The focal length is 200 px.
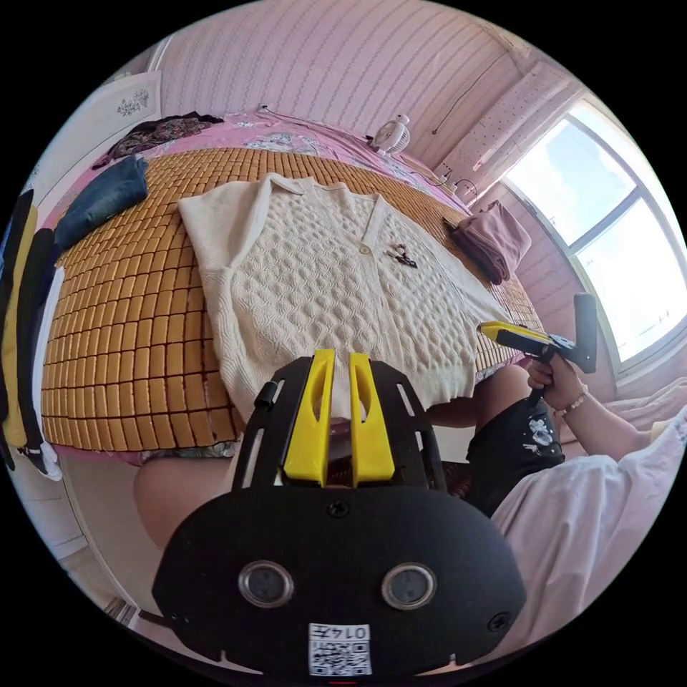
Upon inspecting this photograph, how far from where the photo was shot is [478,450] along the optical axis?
30.9 centimetres

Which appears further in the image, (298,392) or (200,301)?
(200,301)

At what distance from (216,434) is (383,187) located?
80.2cm

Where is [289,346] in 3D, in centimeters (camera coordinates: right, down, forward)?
(-6.4, -0.5, 22.5)

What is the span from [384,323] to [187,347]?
0.862 ft

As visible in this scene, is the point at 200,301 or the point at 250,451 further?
the point at 200,301

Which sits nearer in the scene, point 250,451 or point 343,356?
point 250,451

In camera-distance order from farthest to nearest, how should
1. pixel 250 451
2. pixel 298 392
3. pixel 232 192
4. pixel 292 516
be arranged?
pixel 232 192
pixel 298 392
pixel 250 451
pixel 292 516

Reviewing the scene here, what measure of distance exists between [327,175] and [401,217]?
0.254 meters

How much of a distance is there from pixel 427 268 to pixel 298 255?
28.9 cm

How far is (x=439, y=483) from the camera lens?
55 millimetres

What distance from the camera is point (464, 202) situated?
1224 mm

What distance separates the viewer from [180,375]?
0.175 meters

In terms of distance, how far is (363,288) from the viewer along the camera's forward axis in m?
0.302

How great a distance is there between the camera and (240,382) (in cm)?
18.9

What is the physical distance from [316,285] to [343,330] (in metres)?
0.080

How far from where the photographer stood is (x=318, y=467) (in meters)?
0.061

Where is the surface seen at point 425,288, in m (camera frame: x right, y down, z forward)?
(0.161, -0.126, 0.379)

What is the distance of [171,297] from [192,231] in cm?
12.1

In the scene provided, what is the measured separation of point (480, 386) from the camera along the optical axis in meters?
0.441

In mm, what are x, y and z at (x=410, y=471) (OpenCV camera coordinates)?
(22, 41, 59)

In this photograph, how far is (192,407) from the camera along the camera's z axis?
0.561 feet

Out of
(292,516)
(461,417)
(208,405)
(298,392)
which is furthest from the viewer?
(461,417)
